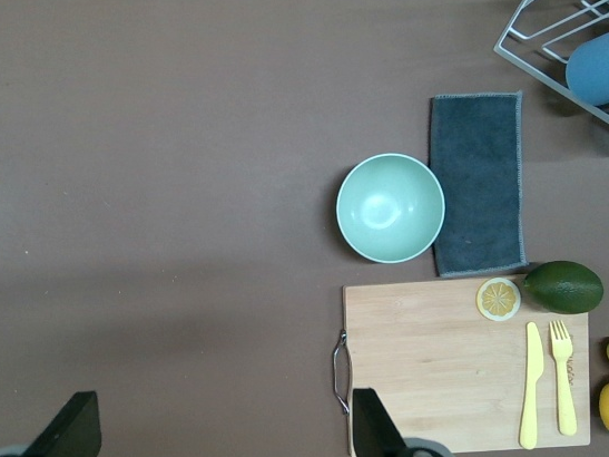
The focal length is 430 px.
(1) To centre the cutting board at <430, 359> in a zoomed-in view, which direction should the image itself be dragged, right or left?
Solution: left
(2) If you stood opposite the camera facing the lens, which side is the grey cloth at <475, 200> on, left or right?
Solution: left
